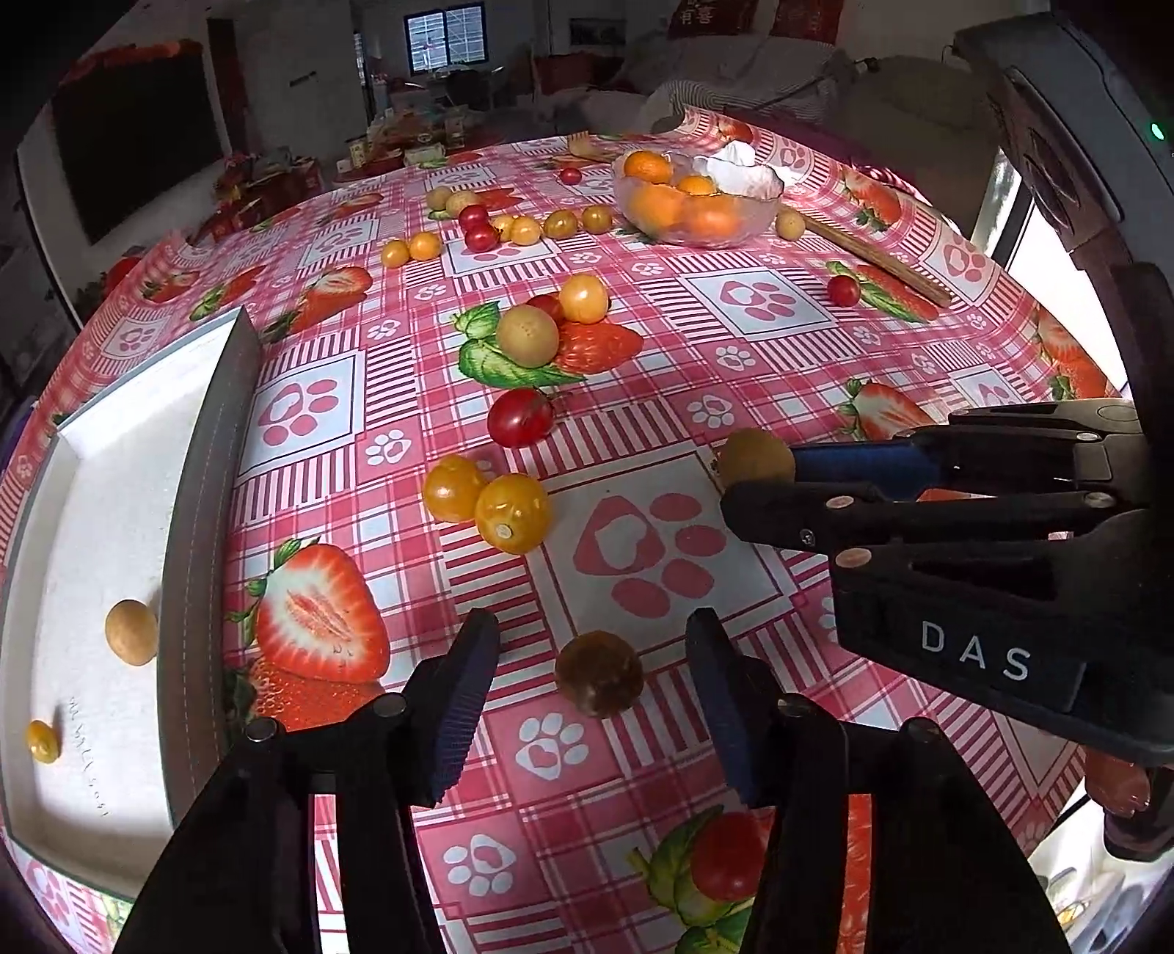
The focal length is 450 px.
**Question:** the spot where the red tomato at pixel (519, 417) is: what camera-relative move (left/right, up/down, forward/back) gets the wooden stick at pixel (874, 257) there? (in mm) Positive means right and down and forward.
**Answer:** [-248, 164, -118]

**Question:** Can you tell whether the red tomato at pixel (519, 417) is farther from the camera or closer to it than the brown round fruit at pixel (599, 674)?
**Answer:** farther

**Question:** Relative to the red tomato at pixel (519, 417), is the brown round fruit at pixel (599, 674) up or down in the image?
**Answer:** down

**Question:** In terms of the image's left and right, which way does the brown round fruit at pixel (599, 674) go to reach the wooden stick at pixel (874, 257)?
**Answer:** right

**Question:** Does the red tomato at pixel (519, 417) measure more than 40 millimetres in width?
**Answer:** No.

